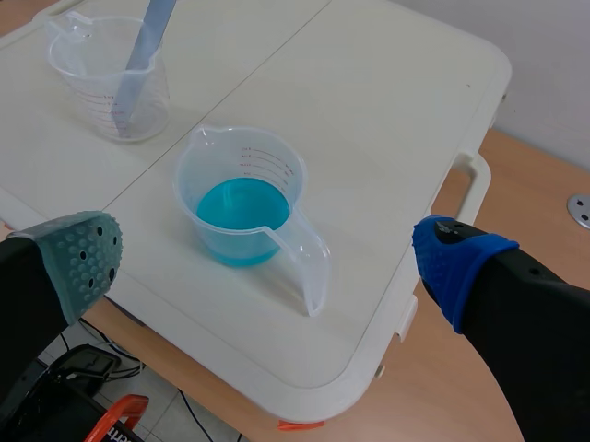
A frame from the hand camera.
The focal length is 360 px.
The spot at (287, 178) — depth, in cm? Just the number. 29.9
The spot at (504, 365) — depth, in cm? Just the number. 7.8
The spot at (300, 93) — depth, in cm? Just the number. 43.0
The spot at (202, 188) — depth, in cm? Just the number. 30.3
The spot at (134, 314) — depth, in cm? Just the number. 28.8
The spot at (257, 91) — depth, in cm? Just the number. 42.5
